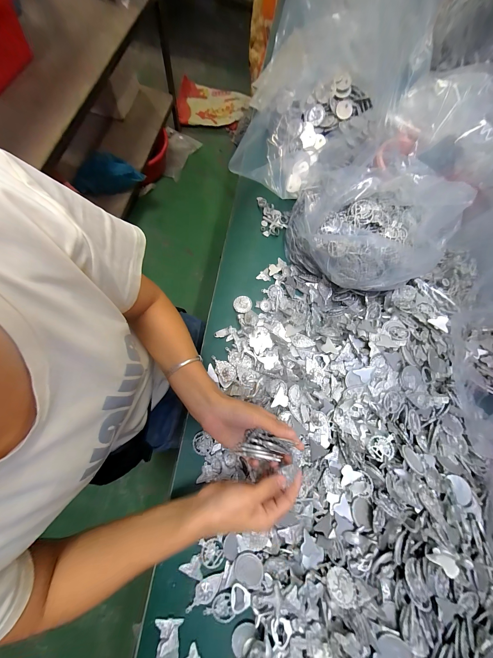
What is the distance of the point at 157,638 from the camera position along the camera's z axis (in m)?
0.302

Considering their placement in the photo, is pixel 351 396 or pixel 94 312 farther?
pixel 351 396

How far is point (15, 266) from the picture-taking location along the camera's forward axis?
0.163m

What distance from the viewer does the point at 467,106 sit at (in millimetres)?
445

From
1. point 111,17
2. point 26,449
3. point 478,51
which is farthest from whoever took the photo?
point 111,17

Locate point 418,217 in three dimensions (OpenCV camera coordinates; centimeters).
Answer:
(30.3, -19.7, 40.1)

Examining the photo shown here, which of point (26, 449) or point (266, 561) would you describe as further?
point (266, 561)

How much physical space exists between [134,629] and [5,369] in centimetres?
124.2

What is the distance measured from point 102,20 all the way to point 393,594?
1670mm

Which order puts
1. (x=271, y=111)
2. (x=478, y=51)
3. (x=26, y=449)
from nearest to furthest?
(x=26, y=449)
(x=271, y=111)
(x=478, y=51)

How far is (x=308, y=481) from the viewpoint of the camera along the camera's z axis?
360 mm

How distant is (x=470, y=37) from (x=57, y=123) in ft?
3.976

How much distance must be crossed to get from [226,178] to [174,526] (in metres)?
1.634

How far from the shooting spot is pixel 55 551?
292 millimetres

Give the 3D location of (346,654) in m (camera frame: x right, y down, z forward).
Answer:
(0.129, 0.418, 0.303)

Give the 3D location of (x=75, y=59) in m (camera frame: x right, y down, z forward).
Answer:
(-0.622, -0.978, 0.813)

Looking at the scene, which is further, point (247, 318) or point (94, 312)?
point (247, 318)

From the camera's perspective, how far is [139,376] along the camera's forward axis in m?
0.285

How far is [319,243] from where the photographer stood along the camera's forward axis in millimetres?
404

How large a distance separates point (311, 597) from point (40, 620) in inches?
12.74

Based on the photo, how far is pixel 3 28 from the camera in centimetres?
59.7

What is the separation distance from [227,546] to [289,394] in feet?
0.777

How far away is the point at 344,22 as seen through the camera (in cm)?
44.6
